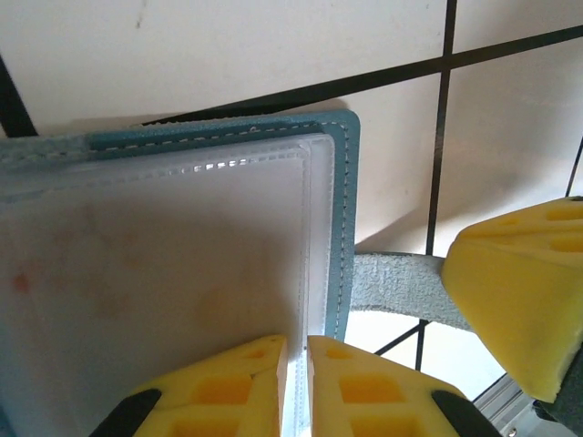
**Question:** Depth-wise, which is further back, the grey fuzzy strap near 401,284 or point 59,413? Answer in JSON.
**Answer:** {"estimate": "grey fuzzy strap near 401,284"}

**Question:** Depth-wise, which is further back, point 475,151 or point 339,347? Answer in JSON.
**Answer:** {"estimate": "point 475,151"}

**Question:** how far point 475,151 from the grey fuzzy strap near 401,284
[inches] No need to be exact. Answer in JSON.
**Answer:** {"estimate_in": 2}

